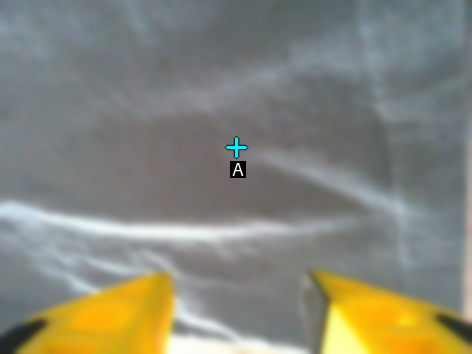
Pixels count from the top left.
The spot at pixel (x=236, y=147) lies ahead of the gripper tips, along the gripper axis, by 40mm.
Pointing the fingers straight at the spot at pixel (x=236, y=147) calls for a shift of 0mm to the left and 33mm up.
